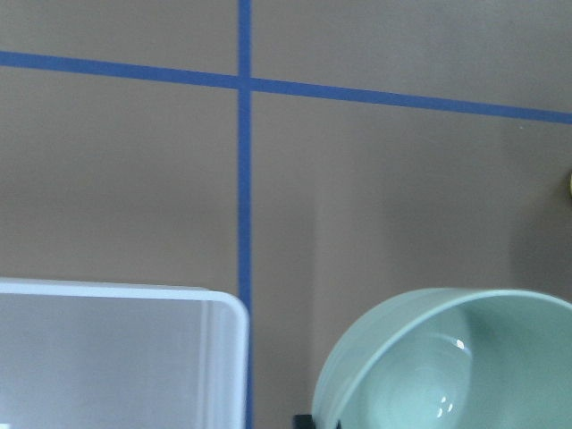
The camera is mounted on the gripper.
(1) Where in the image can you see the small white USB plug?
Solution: I can't spot any small white USB plug.
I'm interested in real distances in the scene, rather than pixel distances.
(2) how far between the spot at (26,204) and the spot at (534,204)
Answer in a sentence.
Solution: The distance is about 0.405 m.
